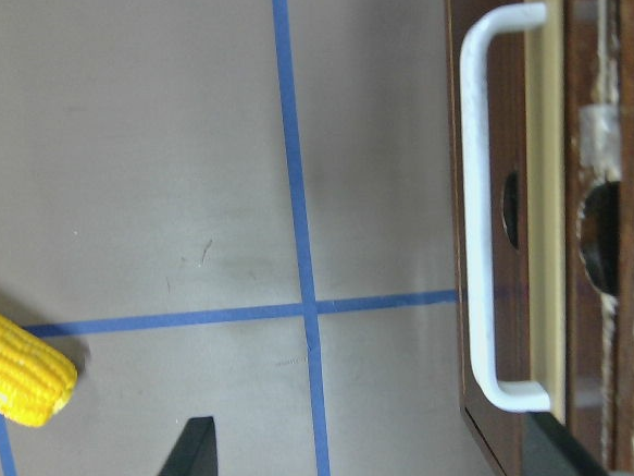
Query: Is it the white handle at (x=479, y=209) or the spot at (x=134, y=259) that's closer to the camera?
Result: white handle at (x=479, y=209)
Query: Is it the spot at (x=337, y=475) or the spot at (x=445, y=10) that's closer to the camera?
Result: spot at (x=445, y=10)
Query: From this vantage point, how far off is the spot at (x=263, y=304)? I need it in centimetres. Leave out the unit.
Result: 38
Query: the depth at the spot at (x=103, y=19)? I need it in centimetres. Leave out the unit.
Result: 34
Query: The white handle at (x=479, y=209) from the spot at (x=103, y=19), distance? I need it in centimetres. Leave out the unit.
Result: 28
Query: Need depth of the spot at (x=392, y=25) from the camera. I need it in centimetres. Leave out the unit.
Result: 34
